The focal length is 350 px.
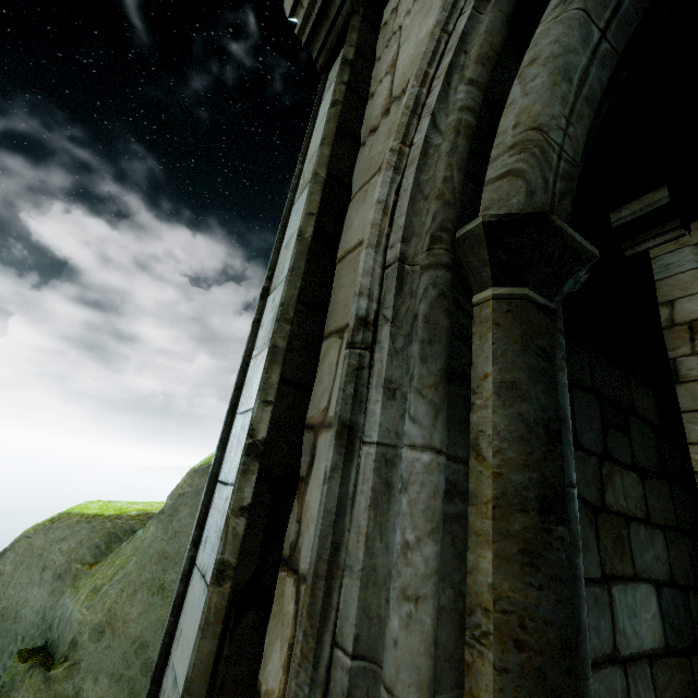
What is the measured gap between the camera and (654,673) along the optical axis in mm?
1993

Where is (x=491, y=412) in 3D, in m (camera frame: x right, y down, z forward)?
(0.34, 0.15, 0.82)

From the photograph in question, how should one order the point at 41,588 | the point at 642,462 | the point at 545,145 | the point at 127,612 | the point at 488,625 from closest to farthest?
1. the point at 488,625
2. the point at 545,145
3. the point at 642,462
4. the point at 127,612
5. the point at 41,588

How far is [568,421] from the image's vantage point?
1.02 metres

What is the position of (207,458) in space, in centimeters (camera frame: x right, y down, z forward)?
(-143, 111, 354)

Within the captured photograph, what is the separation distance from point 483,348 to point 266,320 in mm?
1130

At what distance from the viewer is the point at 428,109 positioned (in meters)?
1.18

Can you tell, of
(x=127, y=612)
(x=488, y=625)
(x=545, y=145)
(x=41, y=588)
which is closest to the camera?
(x=488, y=625)

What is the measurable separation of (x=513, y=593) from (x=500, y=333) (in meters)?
0.56

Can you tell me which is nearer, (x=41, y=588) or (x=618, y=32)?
(x=618, y=32)

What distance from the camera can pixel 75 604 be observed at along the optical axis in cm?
294

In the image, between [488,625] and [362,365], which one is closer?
[488,625]

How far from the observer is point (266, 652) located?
1006 mm

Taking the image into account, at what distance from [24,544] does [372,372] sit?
4.84m

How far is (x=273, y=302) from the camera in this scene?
68.0 inches

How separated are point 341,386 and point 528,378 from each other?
1.52ft

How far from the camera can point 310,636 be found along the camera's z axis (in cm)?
74

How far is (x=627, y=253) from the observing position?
3.37m

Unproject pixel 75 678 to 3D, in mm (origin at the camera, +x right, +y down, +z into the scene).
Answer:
(-1985, 2397, 2535)

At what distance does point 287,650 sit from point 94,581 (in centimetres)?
317

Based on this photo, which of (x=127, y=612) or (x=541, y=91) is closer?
(x=541, y=91)

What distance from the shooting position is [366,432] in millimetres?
885

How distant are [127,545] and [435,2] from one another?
173 inches
